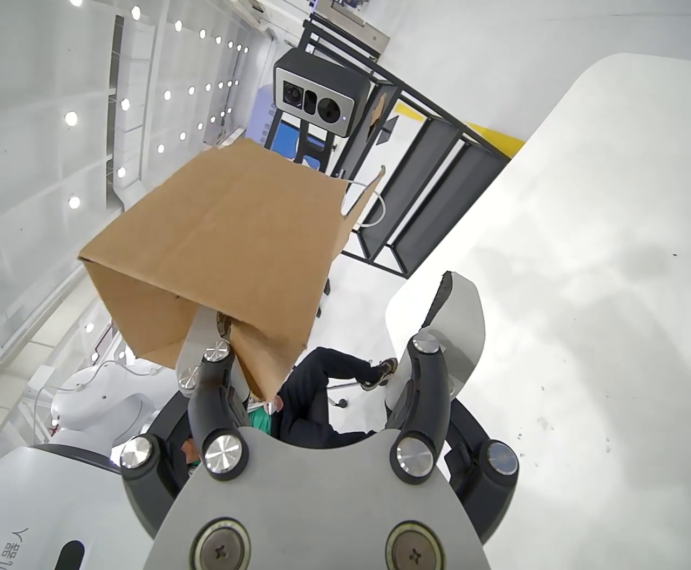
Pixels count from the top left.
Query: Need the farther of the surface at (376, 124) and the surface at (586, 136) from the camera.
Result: The surface at (376, 124)
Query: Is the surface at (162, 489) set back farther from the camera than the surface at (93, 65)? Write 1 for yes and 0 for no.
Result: 0
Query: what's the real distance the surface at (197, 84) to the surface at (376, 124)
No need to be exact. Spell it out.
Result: Five hundred fifty-seven centimetres
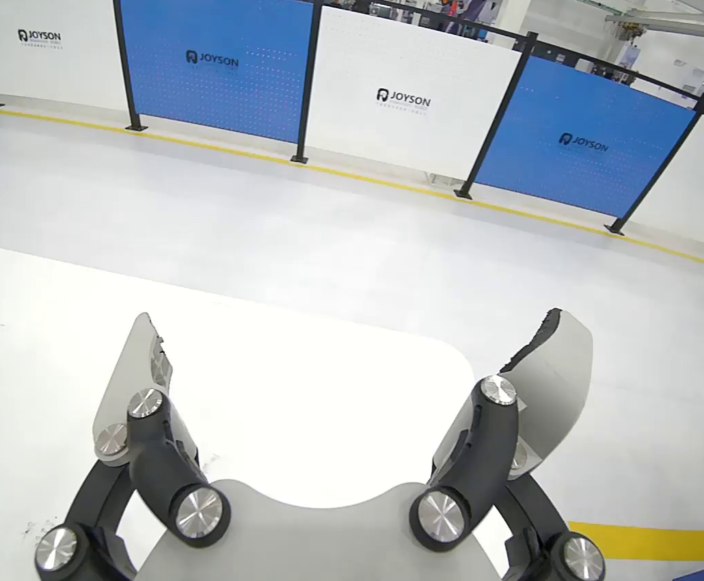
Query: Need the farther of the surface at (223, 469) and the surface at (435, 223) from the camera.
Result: The surface at (435, 223)
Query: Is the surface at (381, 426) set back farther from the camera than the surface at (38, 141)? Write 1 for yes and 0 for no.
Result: 0
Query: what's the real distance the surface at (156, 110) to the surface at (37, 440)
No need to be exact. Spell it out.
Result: Two hundred ninety-two centimetres
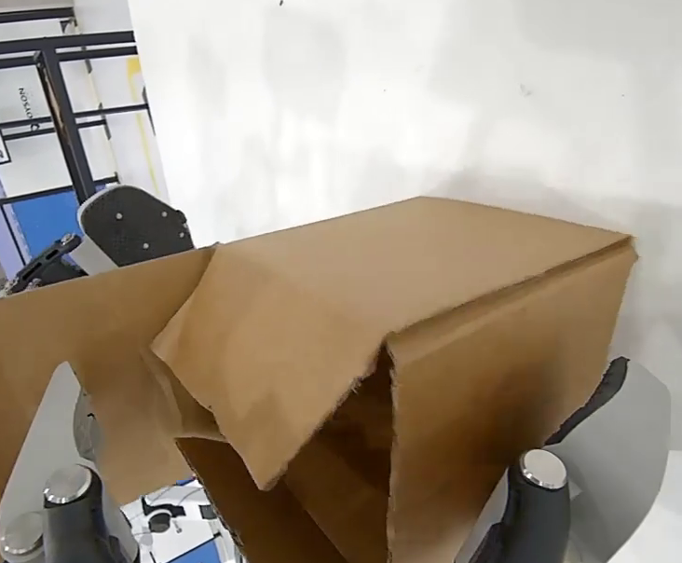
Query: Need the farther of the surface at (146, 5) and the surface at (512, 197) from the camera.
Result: The surface at (146, 5)
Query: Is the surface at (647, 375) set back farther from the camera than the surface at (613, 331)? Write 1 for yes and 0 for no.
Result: 0
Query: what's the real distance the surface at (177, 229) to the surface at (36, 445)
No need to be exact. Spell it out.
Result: Fourteen centimetres
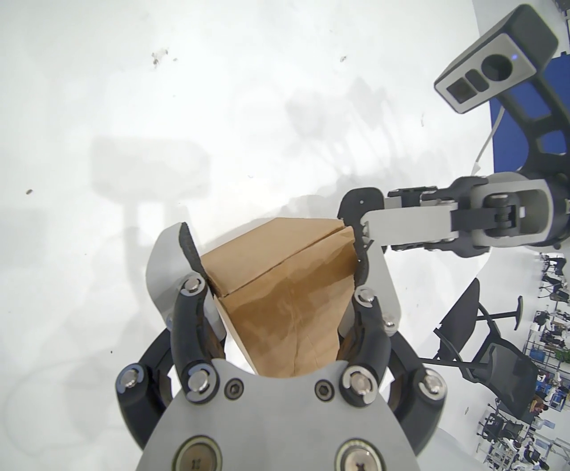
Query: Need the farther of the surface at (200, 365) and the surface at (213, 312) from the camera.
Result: The surface at (213, 312)
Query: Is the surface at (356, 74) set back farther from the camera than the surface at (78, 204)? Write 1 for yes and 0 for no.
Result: 1
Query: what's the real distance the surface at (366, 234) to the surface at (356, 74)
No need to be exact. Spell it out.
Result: Nineteen centimetres
